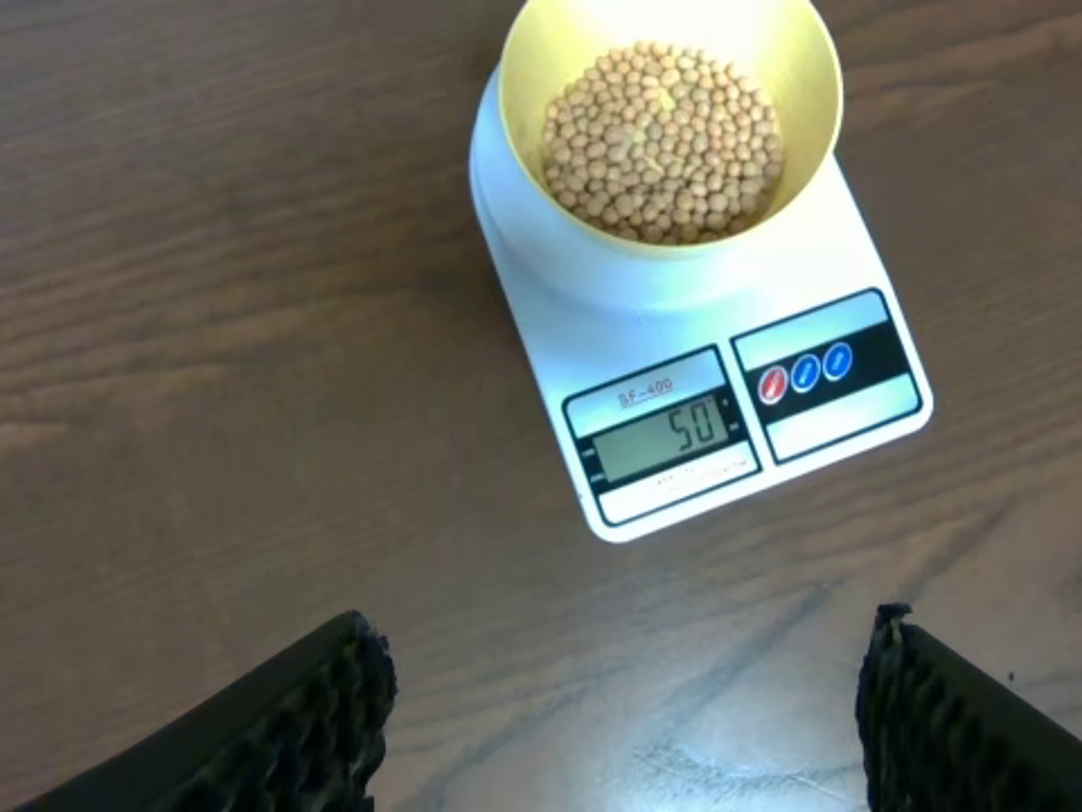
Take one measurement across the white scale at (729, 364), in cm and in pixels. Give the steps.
Physical size ≈ 14.9 cm
Edges: (517, 325), (850, 198)
Size in pixels = sqrt((850 - 517)^2 + (325 - 198)^2) = 356 px
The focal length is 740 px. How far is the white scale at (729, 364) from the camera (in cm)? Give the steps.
Depth = focal length * physical size / size in pixels = 740 * 14.9 / 356 = 31.0 cm
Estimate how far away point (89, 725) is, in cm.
28.8
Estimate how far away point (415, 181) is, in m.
0.33
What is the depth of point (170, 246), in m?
0.32
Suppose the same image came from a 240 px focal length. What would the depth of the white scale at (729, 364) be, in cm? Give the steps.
Depth = focal length * physical size / size in pixels = 240 * 14.9 / 356 = 10.0 cm
